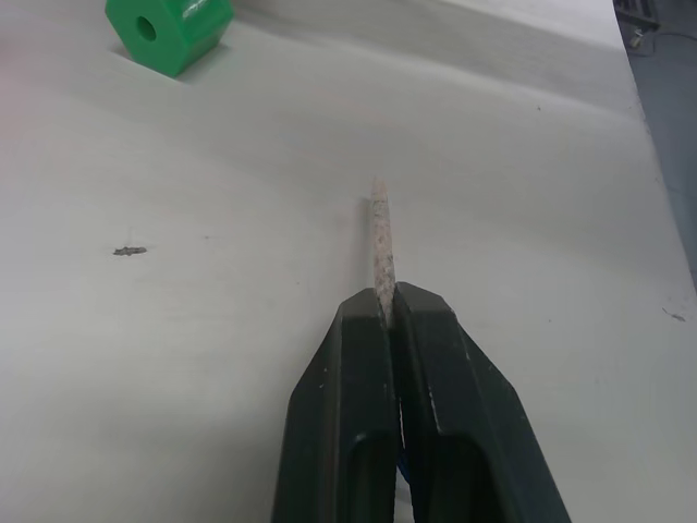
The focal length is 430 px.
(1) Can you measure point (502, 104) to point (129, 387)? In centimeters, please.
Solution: The Euclidean distance from point (502, 104) to point (129, 387) measures 18.1 centimeters.
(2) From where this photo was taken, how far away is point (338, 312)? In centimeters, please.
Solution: From where the picture was taken, point (338, 312) is about 8.0 centimeters away.
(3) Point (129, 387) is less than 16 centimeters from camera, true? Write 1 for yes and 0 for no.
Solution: 1
